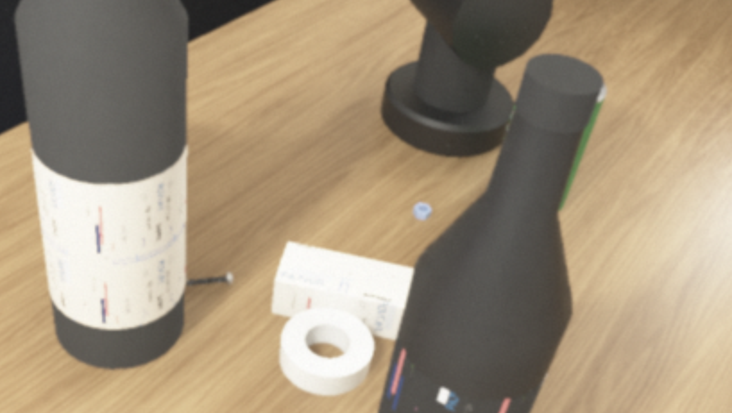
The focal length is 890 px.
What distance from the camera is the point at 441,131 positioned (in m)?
0.803

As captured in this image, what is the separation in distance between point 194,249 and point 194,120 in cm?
17.4

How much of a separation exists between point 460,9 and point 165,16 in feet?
1.087

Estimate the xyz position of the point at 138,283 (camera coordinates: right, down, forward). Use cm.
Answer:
(-13.8, 4.7, 53.7)

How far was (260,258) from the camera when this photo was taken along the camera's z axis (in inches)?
26.89

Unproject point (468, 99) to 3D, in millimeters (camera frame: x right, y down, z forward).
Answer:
(91, -96, 813)

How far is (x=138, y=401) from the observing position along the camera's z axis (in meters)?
0.562

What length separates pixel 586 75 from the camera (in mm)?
348

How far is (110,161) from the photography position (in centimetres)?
47.4

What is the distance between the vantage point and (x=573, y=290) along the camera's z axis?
2.319 feet

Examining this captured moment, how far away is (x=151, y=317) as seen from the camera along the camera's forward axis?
0.562 metres

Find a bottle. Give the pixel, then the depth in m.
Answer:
(478,331), 0.388 m

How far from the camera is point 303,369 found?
0.579 meters
